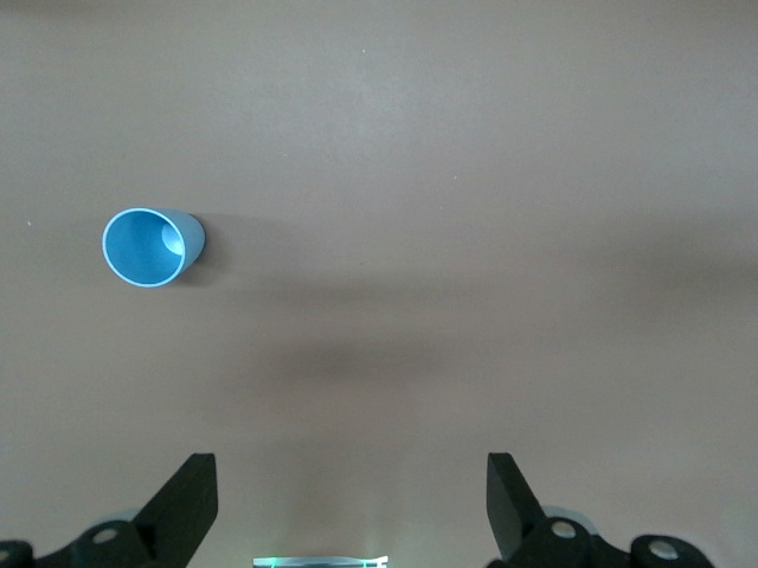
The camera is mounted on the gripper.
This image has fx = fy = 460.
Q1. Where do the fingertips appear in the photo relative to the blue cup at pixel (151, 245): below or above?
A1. Below.

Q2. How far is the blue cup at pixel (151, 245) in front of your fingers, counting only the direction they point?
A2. Approximately 36.1 centimetres.

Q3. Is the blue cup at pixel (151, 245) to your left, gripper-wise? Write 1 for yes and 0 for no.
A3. 1

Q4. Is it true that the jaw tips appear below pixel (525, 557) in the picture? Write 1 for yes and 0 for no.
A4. 0.

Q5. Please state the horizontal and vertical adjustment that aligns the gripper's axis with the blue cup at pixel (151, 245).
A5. Left 25.3 centimetres, up 8.0 centimetres.

